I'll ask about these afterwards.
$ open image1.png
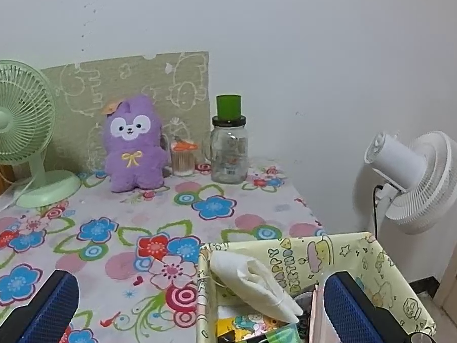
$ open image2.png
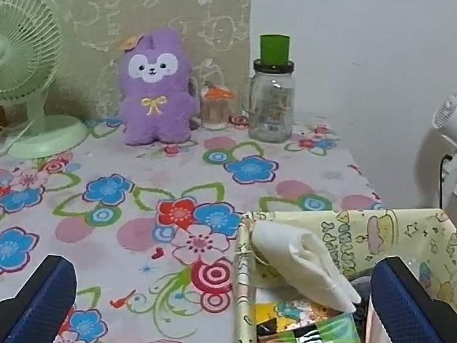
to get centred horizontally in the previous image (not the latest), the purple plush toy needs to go right.
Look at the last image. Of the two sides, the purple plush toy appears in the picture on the left.
